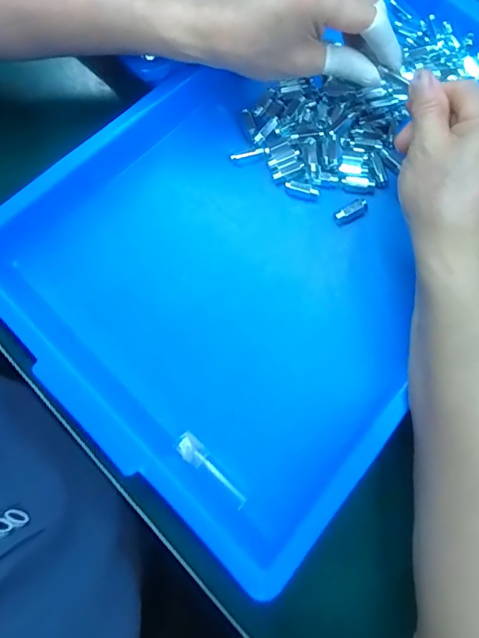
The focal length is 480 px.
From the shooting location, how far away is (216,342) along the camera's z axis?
370 mm

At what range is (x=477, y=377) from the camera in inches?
9.80

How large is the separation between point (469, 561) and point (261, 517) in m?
0.118

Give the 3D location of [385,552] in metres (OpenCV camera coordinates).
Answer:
(0.102, 0.139, 0.345)

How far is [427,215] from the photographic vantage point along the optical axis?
260 mm

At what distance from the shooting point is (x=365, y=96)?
1.156 feet

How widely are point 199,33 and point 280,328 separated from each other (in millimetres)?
210

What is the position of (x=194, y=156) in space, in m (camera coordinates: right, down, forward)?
(-0.033, -0.138, 0.379)

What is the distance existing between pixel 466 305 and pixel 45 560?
9.52 inches

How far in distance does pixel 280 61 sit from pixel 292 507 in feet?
0.905

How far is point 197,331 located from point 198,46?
0.656 ft

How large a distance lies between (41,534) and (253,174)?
250 mm

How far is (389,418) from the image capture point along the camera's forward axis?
0.309 m

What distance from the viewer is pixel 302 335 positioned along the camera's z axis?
355 millimetres

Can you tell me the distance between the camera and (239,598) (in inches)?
14.31

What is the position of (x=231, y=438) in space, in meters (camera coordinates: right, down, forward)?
(0.003, 0.067, 0.350)

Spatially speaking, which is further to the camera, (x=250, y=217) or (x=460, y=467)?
(x=250, y=217)

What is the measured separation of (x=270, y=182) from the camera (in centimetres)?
36.9

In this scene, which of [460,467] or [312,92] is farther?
[312,92]

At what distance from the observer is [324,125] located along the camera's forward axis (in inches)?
13.94
